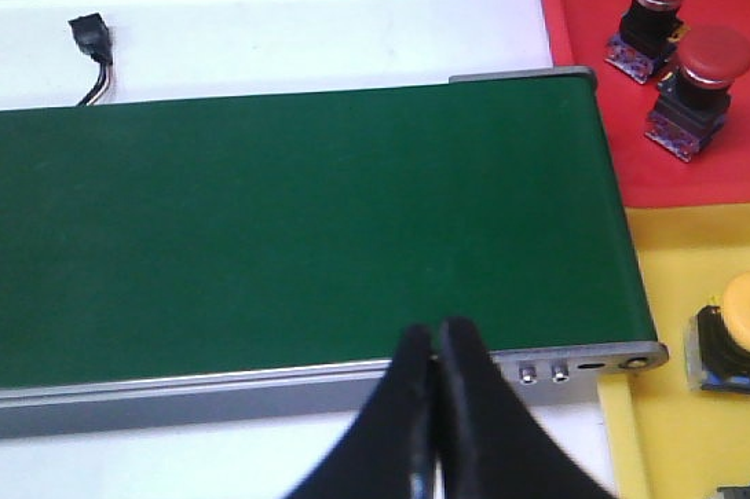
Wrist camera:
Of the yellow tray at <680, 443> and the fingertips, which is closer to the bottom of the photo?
the yellow tray at <680, 443>
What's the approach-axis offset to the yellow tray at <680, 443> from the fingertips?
approximately 16.5cm
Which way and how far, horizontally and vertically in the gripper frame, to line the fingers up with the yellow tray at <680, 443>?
right 11.3cm / down 15.6cm
